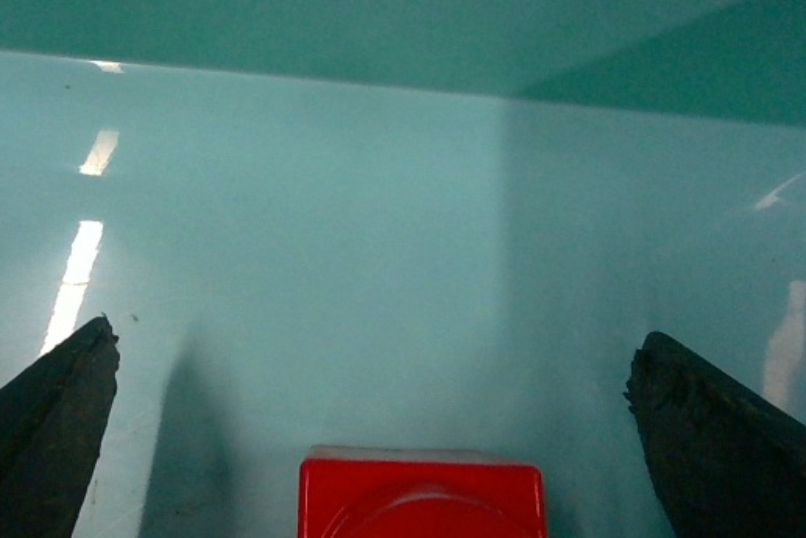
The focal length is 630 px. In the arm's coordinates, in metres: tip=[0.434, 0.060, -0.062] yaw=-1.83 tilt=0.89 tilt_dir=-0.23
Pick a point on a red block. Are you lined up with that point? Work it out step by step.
Red block: at (421, 506)
Where the gripper would land if it went straight down: (369, 354)
Gap right in the picture: about 0.004 m
Gap up in the picture: about -0.022 m
Picture right, in the arm's axes = (cos(yaw), sin(yaw)) = (cos(-1.83), sin(-1.83)) = (-0.256, -0.967)
Picture up, in the arm's axes = (-sin(yaw), cos(yaw)) = (0.967, -0.256)
Move = gap right * picture right + gap up * picture up = 0.004 * (-0.256, -0.967) + (-0.022) * (0.967, -0.256) = (-0.022, 0.002) m
Goal = tip + move = (0.434, 0.060) + (-0.022, 0.002) = (0.412, 0.062) m
Length of the move = sqrt((-0.022)^2 + 0.002^2) = 0.022 m
Lined up (within 0.02 m)? 0.022 >= 0.02, so no
